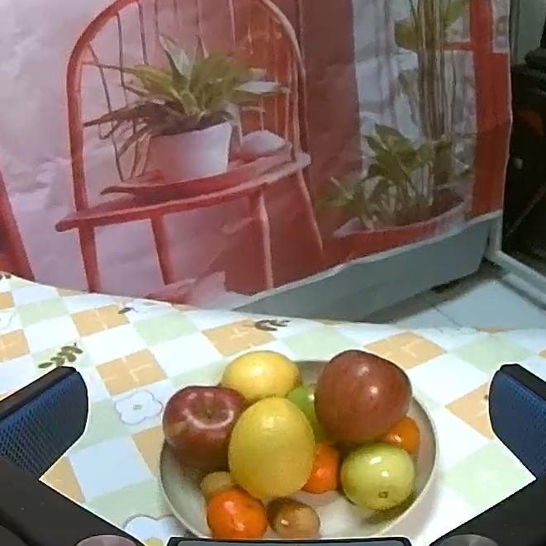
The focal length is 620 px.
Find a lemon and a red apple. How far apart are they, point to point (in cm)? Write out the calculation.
Lemon: at (273, 448), depth ~ 35.1 cm
Red apple: at (200, 418), depth ~ 39.4 cm
Offset across the image ~ 5.0 cm
Depth offset = 39.4 - 35.1 = 4.3 cm
Distance = sqrt(offset across the image**2 + depth offset**2) = sqrt(5.0**2 + 4.3**2) = 6.6 cm
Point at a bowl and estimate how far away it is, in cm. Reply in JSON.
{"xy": [342, 518], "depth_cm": 36.8}
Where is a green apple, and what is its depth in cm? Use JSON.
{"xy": [374, 473], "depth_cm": 36.1}
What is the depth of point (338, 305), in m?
1.27
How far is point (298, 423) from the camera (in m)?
0.36
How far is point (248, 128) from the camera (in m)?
1.04
